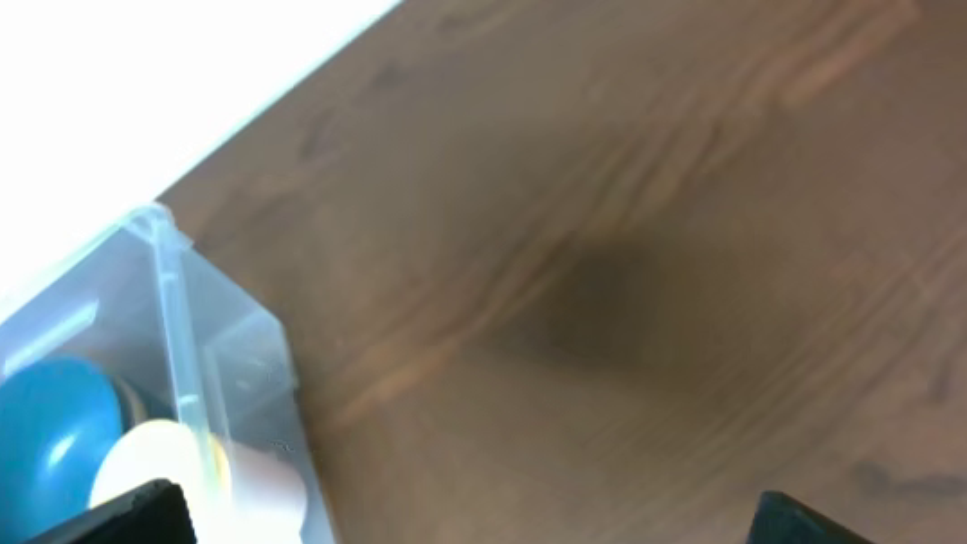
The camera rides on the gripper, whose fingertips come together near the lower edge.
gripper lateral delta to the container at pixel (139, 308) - Left 220 millimeters
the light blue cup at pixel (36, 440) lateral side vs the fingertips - Left
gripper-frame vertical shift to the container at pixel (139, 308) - Down 84 millimeters
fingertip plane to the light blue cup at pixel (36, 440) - 262 millimeters
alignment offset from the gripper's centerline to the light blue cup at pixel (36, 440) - Left 300 millimeters, down 174 millimeters
